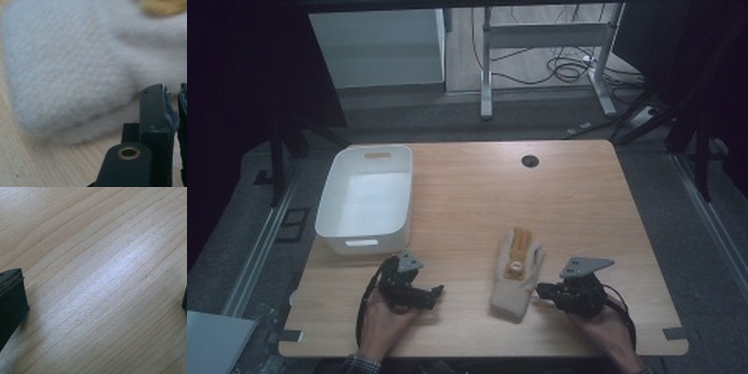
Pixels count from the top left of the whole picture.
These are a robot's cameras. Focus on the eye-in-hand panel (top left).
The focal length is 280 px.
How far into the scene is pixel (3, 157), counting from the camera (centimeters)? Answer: Around 15.2 centimeters
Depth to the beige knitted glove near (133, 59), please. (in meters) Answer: Around 0.134 meters
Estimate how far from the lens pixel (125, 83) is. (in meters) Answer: Around 0.133 meters
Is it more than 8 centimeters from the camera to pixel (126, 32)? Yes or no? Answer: Yes
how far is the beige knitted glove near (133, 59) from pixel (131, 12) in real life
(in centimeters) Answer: Around 2.7 centimeters
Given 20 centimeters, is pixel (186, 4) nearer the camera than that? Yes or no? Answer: Yes
